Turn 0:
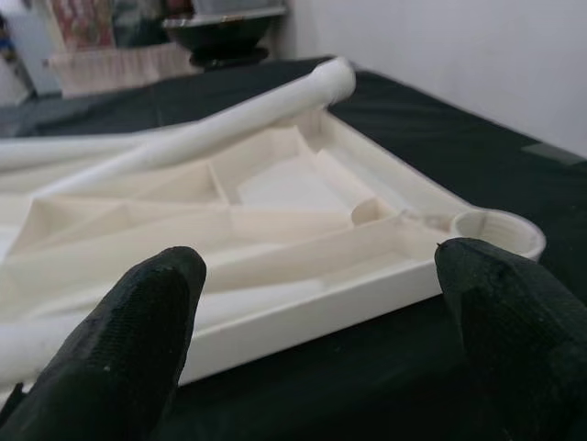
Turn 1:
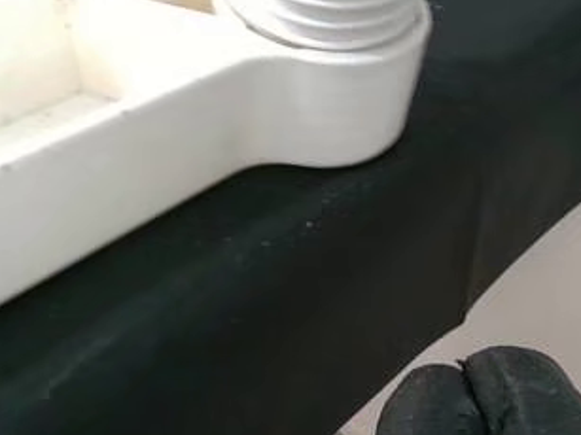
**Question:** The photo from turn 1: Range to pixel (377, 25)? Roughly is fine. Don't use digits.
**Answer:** twenty-one centimetres

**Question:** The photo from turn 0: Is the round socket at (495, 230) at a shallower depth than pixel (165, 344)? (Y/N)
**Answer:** N

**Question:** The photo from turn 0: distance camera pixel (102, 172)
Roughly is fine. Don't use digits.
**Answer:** thirty-seven centimetres

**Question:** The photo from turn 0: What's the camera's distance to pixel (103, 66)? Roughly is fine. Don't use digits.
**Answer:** one hundred thirty-two centimetres

